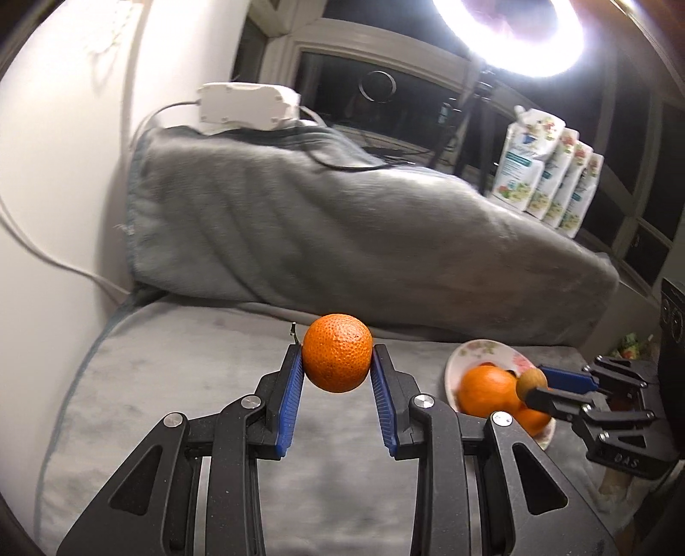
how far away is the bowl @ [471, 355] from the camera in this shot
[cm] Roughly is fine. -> 30 centimeters
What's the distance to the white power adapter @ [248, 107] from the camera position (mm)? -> 221 millimeters
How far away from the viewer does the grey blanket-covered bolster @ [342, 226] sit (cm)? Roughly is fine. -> 25 centimeters
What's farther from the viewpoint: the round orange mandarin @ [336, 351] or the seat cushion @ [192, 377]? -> the seat cushion
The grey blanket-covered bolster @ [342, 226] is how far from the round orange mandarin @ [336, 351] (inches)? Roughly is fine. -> 7 inches
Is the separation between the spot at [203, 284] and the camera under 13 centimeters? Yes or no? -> no
